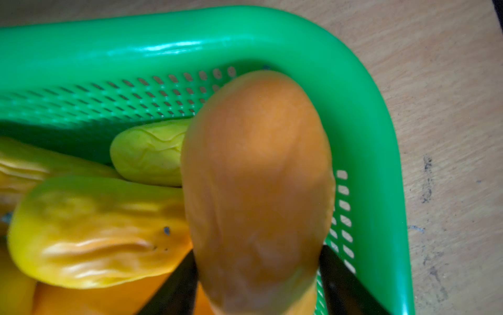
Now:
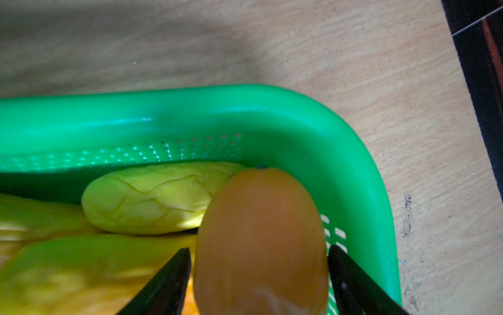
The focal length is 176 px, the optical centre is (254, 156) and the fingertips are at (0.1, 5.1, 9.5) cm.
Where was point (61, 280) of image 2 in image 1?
[76, 203]
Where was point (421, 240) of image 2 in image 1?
[443, 206]
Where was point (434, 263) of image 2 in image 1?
[459, 232]
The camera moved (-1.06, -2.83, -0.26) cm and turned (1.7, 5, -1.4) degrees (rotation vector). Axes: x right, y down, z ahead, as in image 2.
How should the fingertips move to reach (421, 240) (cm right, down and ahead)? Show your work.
Match in image 1: (443, 206)
Lens distortion: small, but non-square pixels can throw off triangulation
Estimated depth ≈ 19.0 cm
Right of the camera ≈ 18.1 cm
Down from the camera ≈ 8.5 cm
From the fingertips = (right, down, depth) - fingertips = (18.1, 8.5, 19.0) - (0.1, 5.1, 9.5) = (18.0, 3.4, 9.5) cm
Would the fingertips close on that exact spot? no
